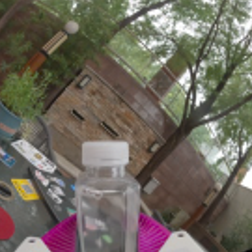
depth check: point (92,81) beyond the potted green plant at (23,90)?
yes

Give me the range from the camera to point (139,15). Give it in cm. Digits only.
290.0

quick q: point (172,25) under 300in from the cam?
yes

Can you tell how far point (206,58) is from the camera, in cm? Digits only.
345.9

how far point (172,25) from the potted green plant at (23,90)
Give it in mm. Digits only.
3902

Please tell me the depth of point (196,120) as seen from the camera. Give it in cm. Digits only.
370.4

